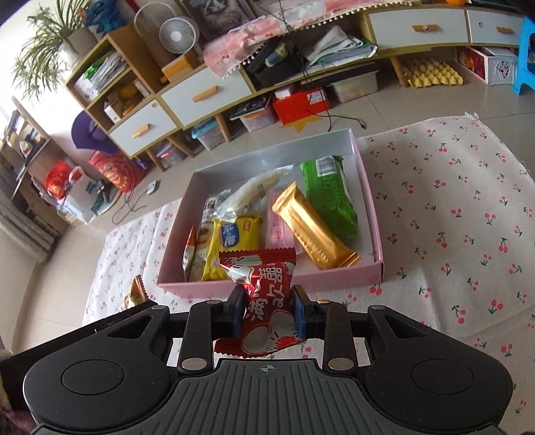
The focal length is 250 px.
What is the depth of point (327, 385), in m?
0.048
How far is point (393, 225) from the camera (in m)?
0.242
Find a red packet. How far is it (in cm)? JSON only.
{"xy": [264, 272], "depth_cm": 12.8}
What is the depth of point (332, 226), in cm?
23.7
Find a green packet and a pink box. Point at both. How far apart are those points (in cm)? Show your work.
Green packet: pixel (326, 191), depth ≈ 24.7 cm
Pink box: pixel (229, 174), depth ≈ 37.1 cm
Gap in the image plane ≈ 12.6 cm
Depth gap = 37.1 - 24.7 = 12.4 cm
Straight-line distance = √(gap in the image plane² + depth gap²) = √(12.6² + 12.4²) = 17.7 cm
